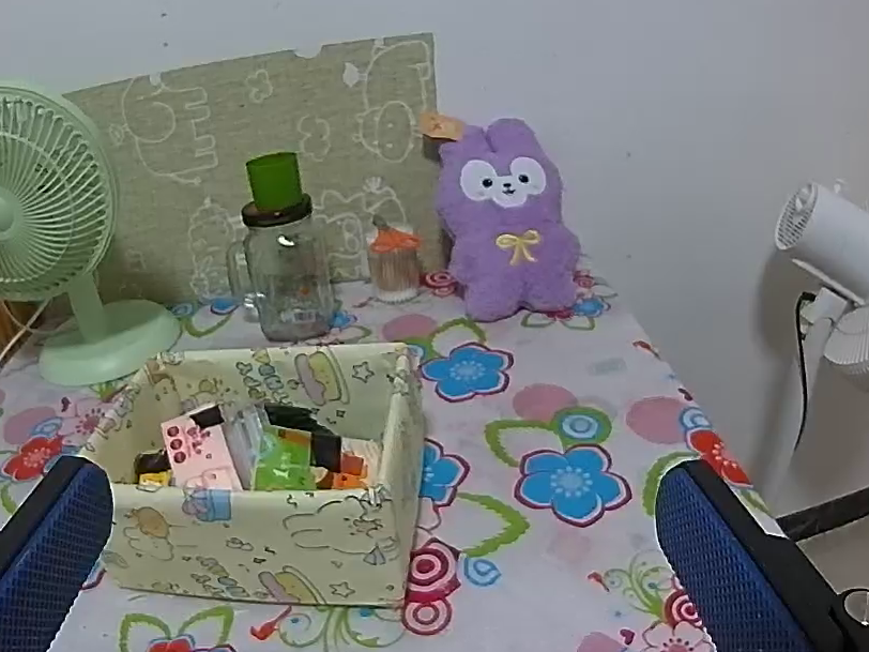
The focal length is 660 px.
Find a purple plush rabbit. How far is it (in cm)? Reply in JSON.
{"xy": [497, 197], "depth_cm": 66.9}
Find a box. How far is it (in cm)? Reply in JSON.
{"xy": [241, 545], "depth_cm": 33.9}
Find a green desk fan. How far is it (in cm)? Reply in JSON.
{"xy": [10, 168], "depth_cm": 51.0}
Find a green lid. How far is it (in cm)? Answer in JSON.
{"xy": [277, 187], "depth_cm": 63.2}
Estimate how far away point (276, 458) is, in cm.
35.9
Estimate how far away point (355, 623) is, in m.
0.348
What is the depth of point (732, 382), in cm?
90.6
